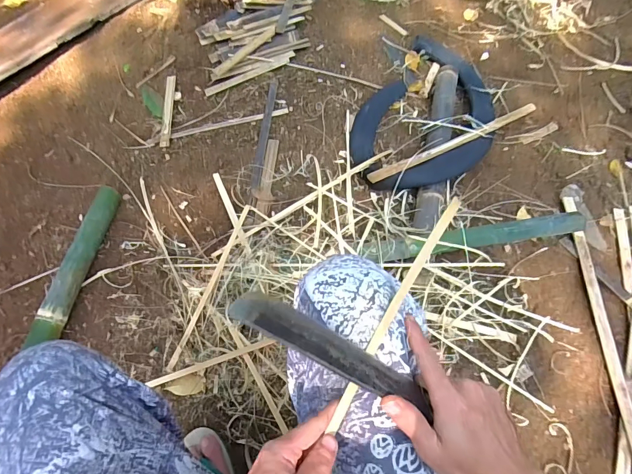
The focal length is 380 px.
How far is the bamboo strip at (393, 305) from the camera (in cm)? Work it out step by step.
Opposite edges: (457, 196), (328, 433)
Real size ≈ 26.0 cm
Size in the image = √((457 − 328)² + (433 − 196)²) = 270 px
Depth = focal length × real size ÷ size in the image = 380 × 26.0 ÷ 270 = 36.6 cm
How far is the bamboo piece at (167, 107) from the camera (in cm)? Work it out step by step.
Opposite edges: (171, 75), (164, 148)
Real size ≈ 20.4 cm
Size in the image = √((171 − 164)² + (148 − 75)²) = 73 px
Depth = focal length × real size ÷ size in the image = 380 × 20.4 ÷ 73 = 106.2 cm
